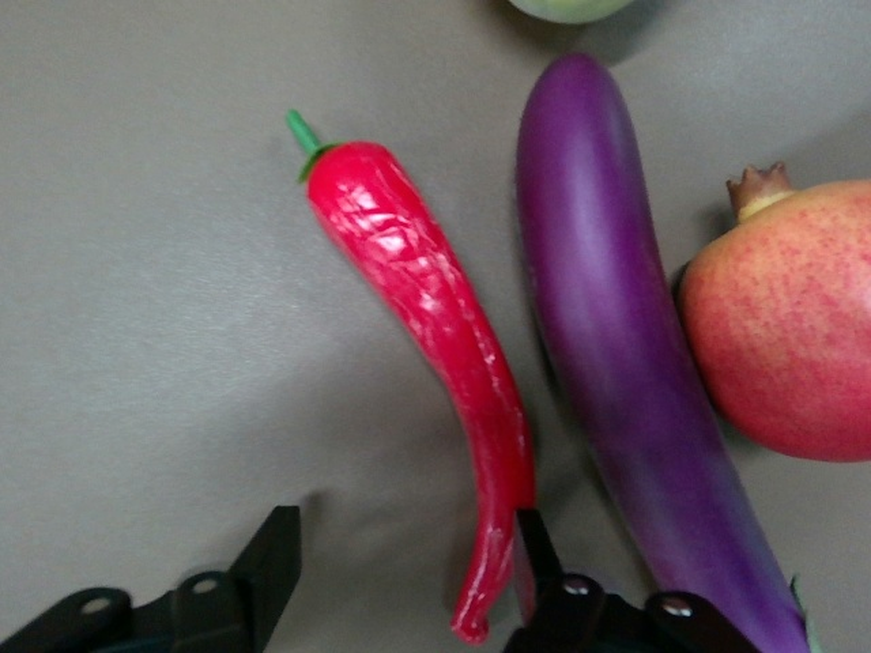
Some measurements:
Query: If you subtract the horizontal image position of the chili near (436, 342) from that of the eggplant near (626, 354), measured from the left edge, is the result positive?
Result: Yes
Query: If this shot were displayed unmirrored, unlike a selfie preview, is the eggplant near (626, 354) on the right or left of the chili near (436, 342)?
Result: Right
